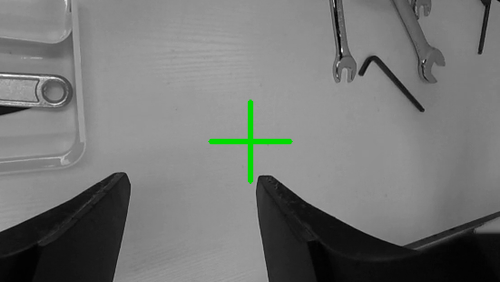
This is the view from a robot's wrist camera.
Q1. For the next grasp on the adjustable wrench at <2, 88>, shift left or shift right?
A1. Left.

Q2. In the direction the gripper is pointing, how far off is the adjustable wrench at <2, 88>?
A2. 4.6 inches.

